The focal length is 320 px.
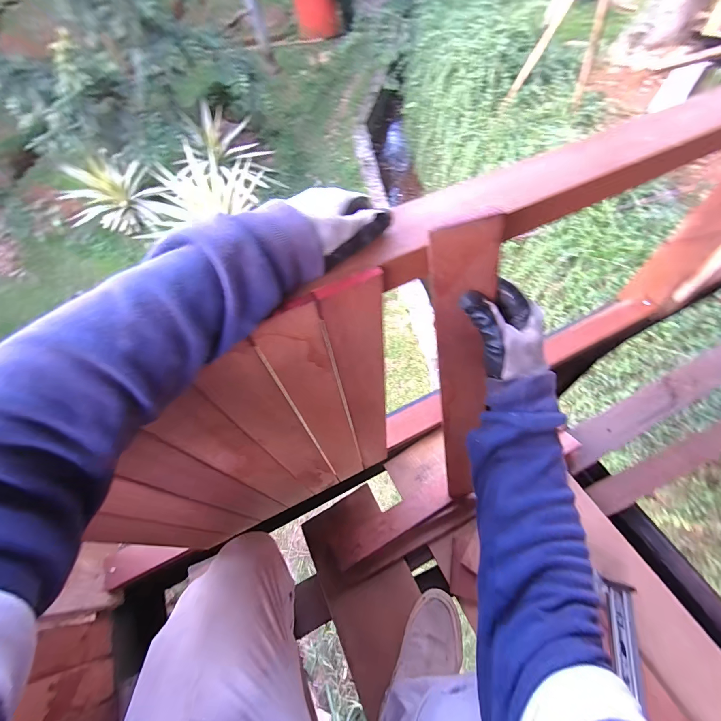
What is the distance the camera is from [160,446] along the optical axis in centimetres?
35.1

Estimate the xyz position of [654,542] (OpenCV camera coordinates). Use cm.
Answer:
(73.3, 45.3, 80.3)

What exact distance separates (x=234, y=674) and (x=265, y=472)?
25.4cm

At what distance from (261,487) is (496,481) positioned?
422mm

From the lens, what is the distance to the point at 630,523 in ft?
2.701

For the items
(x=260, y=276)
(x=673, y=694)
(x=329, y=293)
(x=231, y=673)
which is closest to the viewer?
(x=260, y=276)

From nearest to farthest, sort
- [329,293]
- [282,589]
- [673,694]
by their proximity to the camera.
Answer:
[329,293] < [282,589] < [673,694]

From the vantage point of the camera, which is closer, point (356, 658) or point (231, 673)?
point (231, 673)

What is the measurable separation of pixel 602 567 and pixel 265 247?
36.98 inches

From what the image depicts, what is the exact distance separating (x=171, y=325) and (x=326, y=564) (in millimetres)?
672

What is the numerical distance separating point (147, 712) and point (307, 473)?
36.3cm

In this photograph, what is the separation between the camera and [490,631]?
0.295 m

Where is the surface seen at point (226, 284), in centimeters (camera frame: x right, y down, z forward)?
(-9.5, -5.4, 22.9)

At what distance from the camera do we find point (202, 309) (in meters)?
0.227

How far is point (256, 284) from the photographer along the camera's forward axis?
24.0 centimetres

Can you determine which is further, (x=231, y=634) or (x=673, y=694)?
(x=673, y=694)

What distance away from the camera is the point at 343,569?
67.8 centimetres

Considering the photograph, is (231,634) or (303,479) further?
(303,479)

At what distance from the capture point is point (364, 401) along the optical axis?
50.1cm

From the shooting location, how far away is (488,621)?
300mm

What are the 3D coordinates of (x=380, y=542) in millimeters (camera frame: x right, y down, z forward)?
(45, 396, 701)

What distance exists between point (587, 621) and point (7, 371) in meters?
0.452

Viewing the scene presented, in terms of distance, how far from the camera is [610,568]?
0.702 meters
